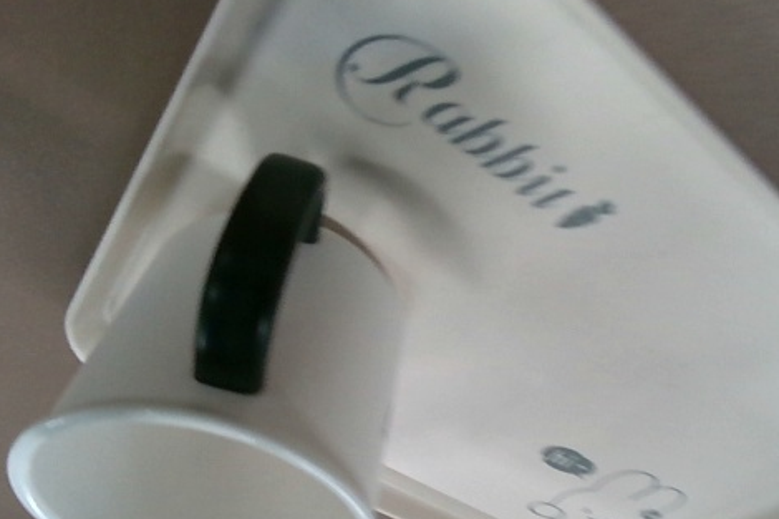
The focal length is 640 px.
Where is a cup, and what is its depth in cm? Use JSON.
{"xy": [219, 420], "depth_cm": 13.9}
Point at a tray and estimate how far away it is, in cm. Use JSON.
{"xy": [647, 365], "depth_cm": 24.1}
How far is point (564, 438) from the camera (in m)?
0.28
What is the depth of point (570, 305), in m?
0.22
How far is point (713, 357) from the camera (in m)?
0.23
